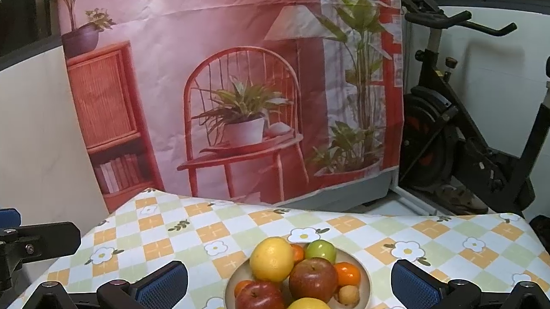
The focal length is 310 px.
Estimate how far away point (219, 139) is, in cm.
101.4
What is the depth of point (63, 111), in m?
0.981
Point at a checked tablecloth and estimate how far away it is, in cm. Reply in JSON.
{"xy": [450, 231], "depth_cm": 50.9}
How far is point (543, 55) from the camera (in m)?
0.872
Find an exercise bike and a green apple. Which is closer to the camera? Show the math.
Exercise bike: at (497, 167), depth ≈ 96.0 cm
Green apple: at (321, 250), depth ≈ 43.9 cm
Depths: 43.9 < 96.0
Closer: green apple
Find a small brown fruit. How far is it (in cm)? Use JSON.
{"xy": [349, 294], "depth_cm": 38.2}
